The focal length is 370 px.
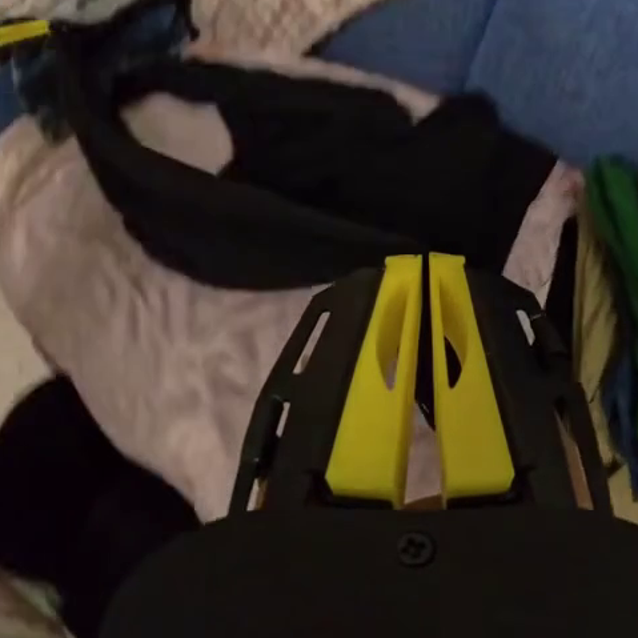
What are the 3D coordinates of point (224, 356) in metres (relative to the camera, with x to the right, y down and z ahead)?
(-0.131, 0.051, 0.523)

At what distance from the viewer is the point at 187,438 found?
19.02 inches

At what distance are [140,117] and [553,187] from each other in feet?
3.26

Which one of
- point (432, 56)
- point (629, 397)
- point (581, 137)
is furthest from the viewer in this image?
point (432, 56)

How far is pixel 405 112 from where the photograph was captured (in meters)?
0.59

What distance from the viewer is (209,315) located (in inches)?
21.98

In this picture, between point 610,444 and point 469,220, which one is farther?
point 469,220

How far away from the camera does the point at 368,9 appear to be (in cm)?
61.3

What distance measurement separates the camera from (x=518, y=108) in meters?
0.54

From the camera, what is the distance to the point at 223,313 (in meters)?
0.55

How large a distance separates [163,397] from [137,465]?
10.2cm

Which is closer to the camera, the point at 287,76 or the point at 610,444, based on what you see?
the point at 610,444

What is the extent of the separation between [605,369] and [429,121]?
0.49m

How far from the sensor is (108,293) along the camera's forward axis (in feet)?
2.00

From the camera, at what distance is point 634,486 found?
23.4 centimetres

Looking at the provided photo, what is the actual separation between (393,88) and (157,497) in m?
0.84

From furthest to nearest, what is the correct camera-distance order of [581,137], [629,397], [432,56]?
[432,56]
[581,137]
[629,397]

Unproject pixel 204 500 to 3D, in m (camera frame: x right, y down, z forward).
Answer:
(-0.155, 0.225, 0.452)

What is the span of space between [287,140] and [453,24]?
1.344 ft

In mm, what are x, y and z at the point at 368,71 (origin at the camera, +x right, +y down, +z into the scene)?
(78, -551, 723)

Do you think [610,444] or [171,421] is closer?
[610,444]

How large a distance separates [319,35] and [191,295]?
24.98 inches

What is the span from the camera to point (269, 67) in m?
0.82
